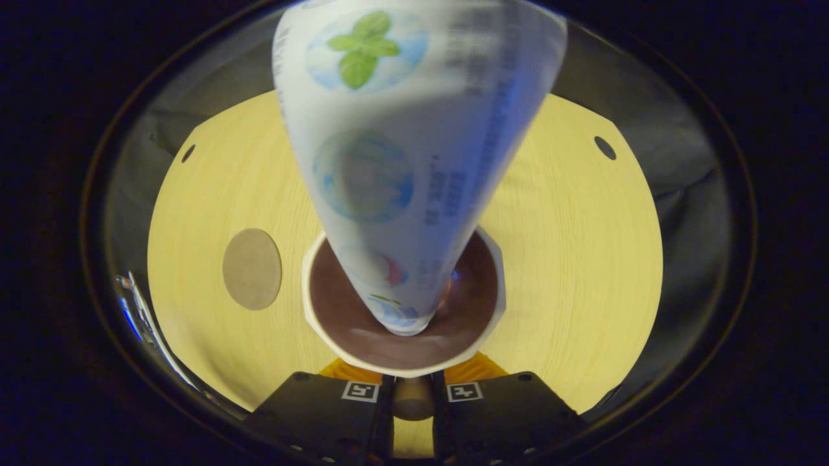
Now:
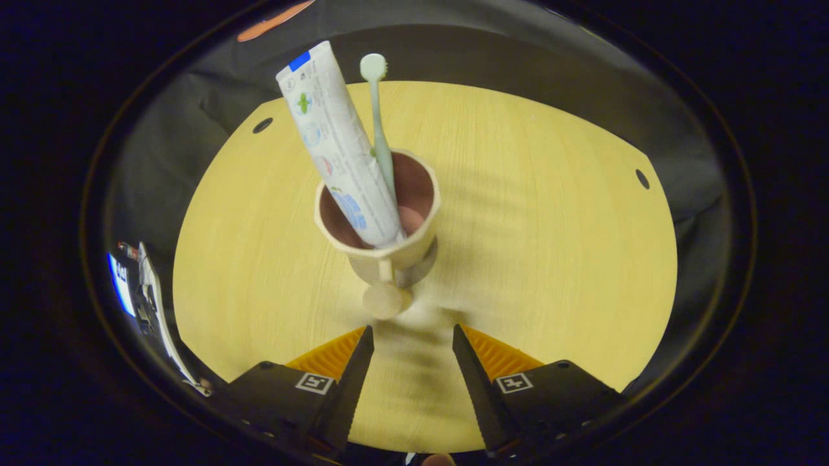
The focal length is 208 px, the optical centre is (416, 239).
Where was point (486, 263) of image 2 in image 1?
hidden
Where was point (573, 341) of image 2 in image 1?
hidden
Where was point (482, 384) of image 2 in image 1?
on the gripper
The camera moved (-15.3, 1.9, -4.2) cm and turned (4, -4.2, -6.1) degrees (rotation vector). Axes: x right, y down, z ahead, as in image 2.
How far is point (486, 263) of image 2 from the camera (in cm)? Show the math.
Same point in image 1: hidden, so can't triangulate
Estimated depth ~ 21.1 cm
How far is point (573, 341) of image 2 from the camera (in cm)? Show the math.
Same point in image 1: hidden, so can't triangulate
Estimated depth ~ 18.0 cm
